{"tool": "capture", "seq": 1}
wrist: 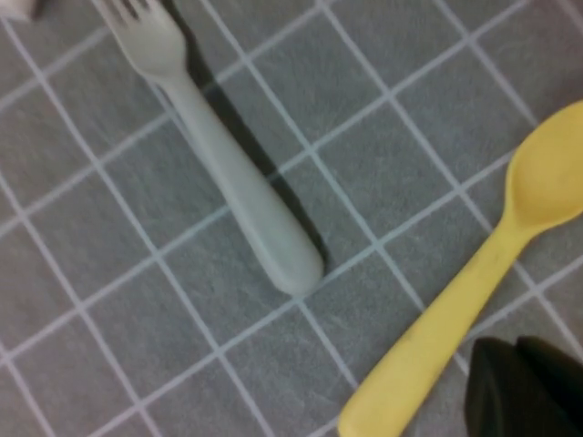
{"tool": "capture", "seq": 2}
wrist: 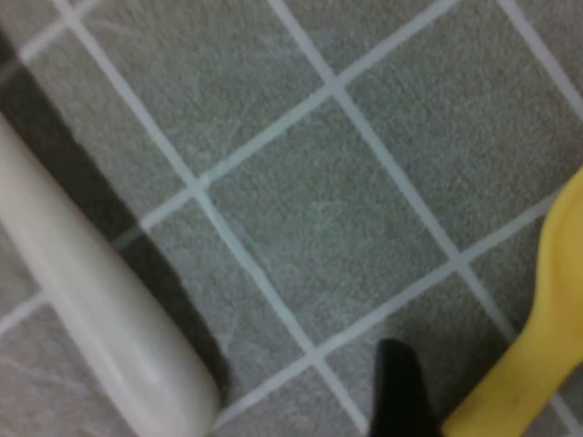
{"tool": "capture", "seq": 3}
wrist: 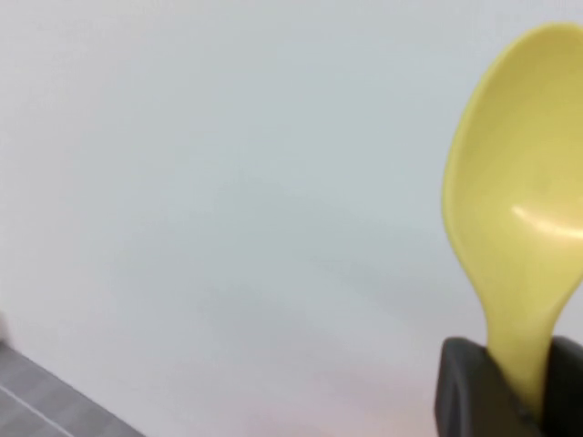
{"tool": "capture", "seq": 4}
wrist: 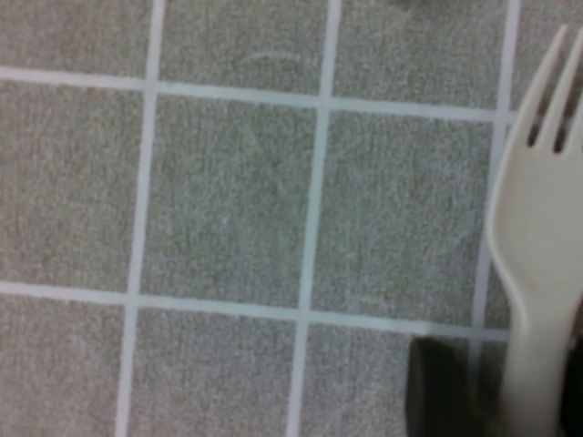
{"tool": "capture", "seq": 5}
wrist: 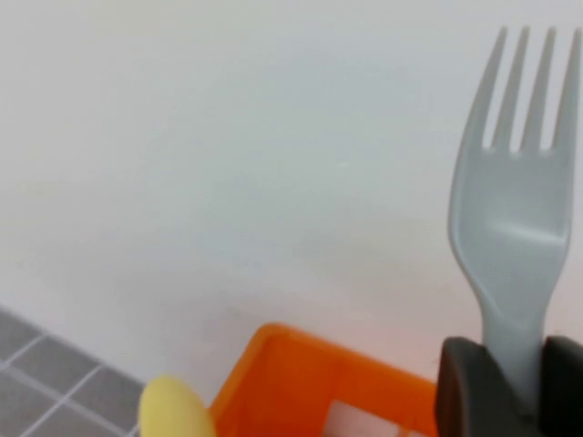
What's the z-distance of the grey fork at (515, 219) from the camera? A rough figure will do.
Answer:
Approx. 120 mm.
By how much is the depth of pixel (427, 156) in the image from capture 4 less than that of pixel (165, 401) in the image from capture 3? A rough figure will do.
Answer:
330 mm.
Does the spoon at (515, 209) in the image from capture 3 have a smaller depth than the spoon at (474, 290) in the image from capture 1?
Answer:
Yes.
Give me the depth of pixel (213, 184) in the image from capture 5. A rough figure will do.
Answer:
Approx. 276 mm.
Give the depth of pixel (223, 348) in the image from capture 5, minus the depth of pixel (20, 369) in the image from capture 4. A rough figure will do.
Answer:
195 mm.
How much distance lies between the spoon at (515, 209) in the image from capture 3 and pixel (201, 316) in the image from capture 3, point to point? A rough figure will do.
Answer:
Approx. 302 mm.
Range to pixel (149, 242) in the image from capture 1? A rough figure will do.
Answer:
Approx. 249 mm.
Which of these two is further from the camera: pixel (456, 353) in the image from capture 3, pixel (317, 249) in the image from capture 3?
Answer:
Pixel (317, 249) in the image from capture 3.
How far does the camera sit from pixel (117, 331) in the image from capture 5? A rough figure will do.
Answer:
Approx. 357 mm.
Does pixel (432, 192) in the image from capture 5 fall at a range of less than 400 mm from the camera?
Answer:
Yes.
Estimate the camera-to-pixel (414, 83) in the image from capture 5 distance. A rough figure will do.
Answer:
Approx. 218 mm.
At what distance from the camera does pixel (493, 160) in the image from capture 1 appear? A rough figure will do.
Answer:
Approx. 236 mm.
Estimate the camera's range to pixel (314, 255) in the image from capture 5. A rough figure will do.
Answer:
Approx. 274 mm.
